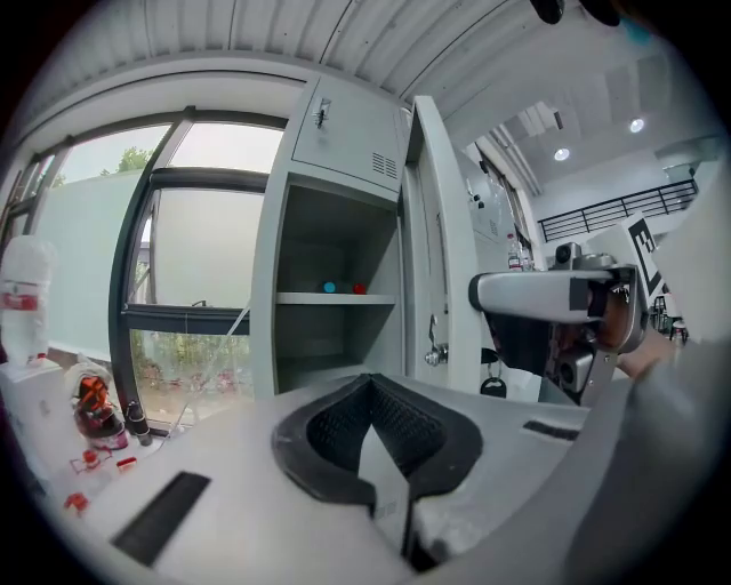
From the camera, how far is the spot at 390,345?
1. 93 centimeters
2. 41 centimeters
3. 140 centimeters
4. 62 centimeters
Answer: 2.
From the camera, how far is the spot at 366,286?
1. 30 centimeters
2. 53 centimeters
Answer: 2.
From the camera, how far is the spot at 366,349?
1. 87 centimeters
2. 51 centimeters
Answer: 2.
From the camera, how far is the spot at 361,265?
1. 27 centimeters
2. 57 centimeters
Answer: 2.
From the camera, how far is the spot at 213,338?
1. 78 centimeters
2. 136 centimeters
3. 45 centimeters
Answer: 1.
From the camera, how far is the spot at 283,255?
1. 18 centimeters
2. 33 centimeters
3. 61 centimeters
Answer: 3.
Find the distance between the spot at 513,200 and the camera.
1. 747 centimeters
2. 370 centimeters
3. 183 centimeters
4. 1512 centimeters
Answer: 2.
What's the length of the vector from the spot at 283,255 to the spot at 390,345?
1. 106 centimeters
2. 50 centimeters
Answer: 2.
